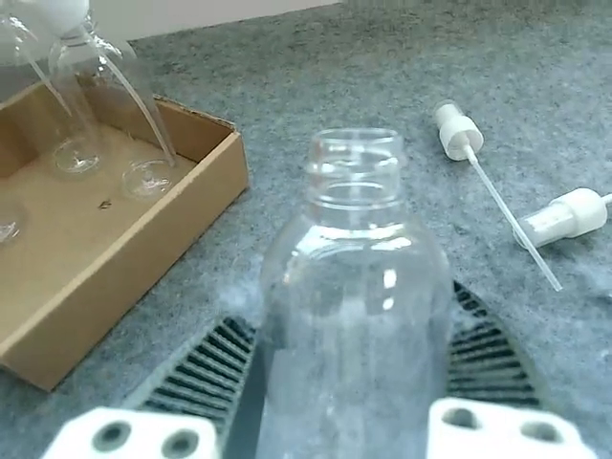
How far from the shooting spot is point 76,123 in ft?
0.985

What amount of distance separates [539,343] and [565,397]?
2.4 centimetres

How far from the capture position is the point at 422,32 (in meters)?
0.373

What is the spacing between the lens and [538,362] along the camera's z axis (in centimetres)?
19.0

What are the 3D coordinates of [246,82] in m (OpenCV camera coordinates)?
(-0.046, -0.115, 0.342)

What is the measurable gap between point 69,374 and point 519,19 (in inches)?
16.80

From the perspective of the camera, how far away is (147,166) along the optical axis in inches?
11.15

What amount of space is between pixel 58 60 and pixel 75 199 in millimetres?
96

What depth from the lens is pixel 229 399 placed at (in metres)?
0.091

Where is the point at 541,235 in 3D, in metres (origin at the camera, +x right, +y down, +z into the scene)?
(0.119, 0.004, 0.218)

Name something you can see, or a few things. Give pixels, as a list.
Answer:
- clear uncapped bottle (356, 287)

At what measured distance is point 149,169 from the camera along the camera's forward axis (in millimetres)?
281

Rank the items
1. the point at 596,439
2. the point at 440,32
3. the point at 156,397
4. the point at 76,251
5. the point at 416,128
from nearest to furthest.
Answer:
the point at 156,397 < the point at 596,439 < the point at 76,251 < the point at 416,128 < the point at 440,32

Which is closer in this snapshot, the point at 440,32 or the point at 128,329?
the point at 128,329

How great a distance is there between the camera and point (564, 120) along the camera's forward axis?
29.1 cm

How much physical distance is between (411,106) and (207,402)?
0.888 feet

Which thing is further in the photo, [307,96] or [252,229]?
[307,96]

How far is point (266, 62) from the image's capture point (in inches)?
14.12
